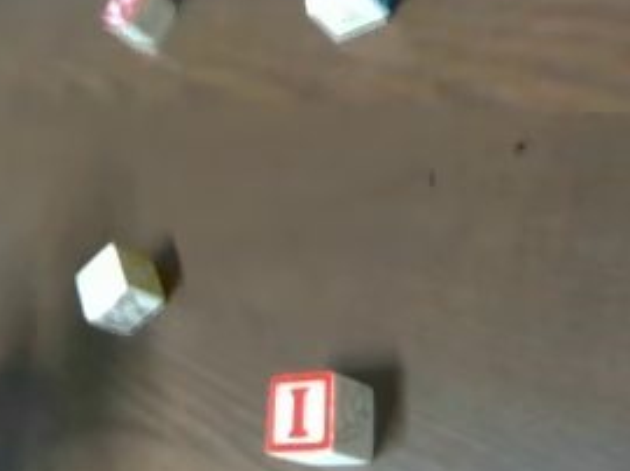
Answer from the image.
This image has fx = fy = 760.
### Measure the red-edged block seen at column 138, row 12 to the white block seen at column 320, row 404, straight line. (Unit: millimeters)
approx. 290 mm

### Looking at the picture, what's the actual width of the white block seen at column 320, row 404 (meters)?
approx. 0.040 m

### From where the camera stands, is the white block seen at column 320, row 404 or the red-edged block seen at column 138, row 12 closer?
the white block

